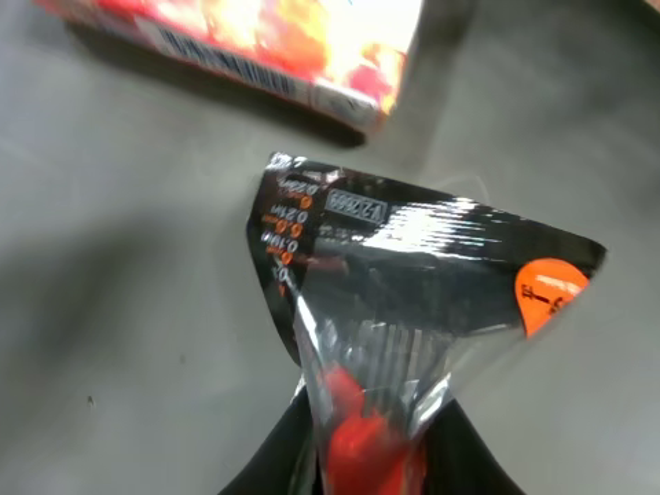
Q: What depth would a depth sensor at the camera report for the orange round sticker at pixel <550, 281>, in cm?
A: The depth is 11.8 centimetres.
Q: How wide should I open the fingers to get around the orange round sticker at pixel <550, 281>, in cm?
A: Maybe 1.8 centimetres.
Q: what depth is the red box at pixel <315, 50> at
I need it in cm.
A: It's about 7.8 centimetres away.
